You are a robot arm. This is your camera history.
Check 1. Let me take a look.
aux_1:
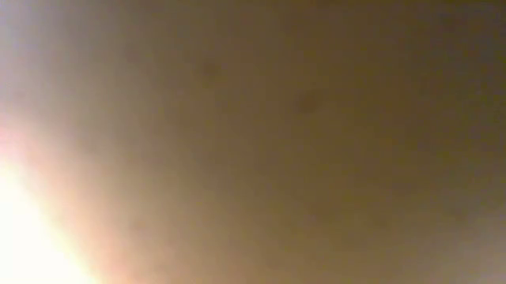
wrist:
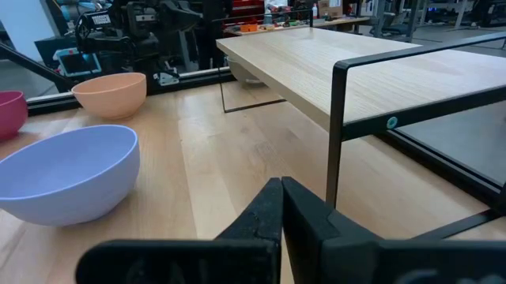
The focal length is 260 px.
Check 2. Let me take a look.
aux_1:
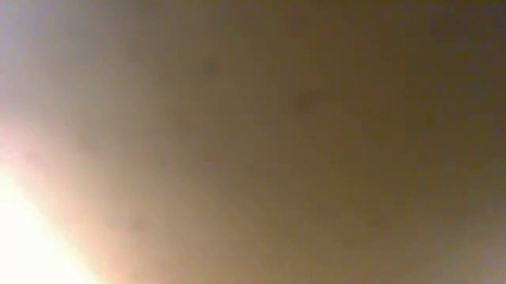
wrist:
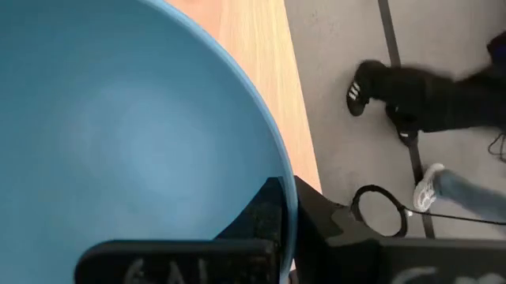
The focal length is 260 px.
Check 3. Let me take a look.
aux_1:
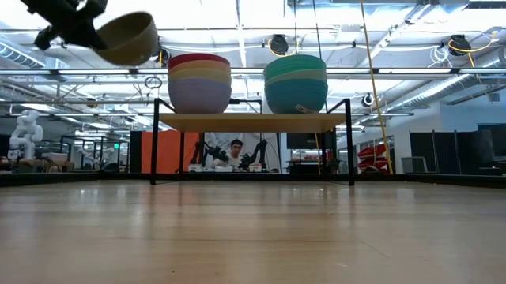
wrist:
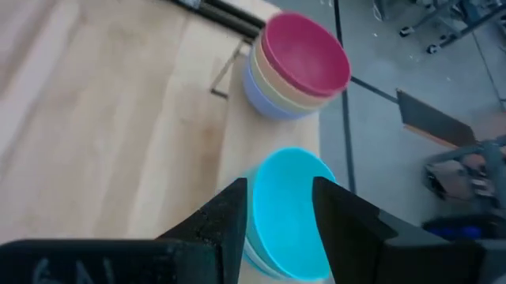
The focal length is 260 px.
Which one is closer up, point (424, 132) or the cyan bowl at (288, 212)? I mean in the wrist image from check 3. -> In the comparison between point (424, 132) and the cyan bowl at (288, 212), the closer to the camera is the cyan bowl at (288, 212).
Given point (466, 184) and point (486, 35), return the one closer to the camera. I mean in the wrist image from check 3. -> Of point (466, 184) and point (486, 35), nearest the camera position is point (466, 184).
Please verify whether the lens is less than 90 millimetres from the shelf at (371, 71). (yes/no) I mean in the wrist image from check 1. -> No.
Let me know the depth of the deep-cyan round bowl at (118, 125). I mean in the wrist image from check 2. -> The depth of the deep-cyan round bowl at (118, 125) is 136 millimetres.
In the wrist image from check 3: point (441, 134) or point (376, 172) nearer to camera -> Comparing how far point (441, 134) and point (376, 172) are from the camera, the nearer is point (376, 172).
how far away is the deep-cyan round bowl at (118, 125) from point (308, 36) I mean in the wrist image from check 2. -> The actual distance between point (308, 36) and the deep-cyan round bowl at (118, 125) is close to 1357 millimetres.
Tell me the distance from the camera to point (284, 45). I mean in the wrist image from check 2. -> Relative to the camera, point (284, 45) sits at a depth of 194 millimetres.
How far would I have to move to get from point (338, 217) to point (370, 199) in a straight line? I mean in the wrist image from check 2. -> As the crow flies, point (338, 217) to point (370, 199) is 1375 millimetres.
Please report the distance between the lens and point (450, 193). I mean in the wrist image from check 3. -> Point (450, 193) has a depth from the camera of 2404 millimetres.
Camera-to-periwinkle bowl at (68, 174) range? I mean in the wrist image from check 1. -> From the lens, the periwinkle bowl at (68, 174) is about 334 millimetres away.
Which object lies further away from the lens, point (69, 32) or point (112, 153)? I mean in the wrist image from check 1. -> When point (69, 32) and point (112, 153) are compared by camera distance, the farther is point (69, 32).
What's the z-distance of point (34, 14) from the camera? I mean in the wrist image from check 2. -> From where the picture was taken, point (34, 14) is about 95 millimetres away.
